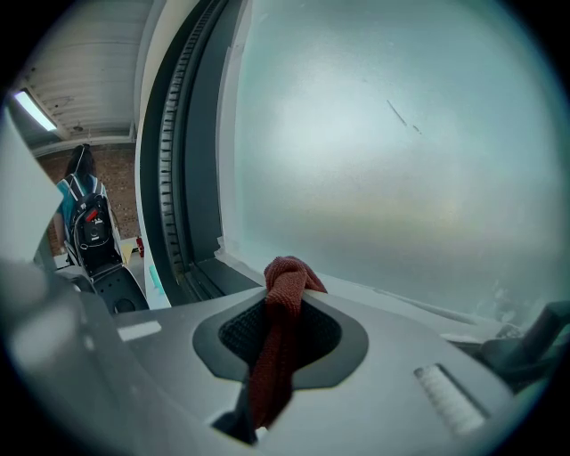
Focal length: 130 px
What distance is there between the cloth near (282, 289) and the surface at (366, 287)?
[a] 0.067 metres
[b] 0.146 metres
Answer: a
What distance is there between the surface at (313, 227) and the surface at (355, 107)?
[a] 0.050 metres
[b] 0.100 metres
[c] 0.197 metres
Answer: b
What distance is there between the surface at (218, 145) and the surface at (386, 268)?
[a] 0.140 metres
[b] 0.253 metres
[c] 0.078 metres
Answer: b
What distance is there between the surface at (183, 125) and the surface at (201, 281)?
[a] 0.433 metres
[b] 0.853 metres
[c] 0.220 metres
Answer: c
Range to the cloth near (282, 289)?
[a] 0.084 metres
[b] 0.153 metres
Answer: a
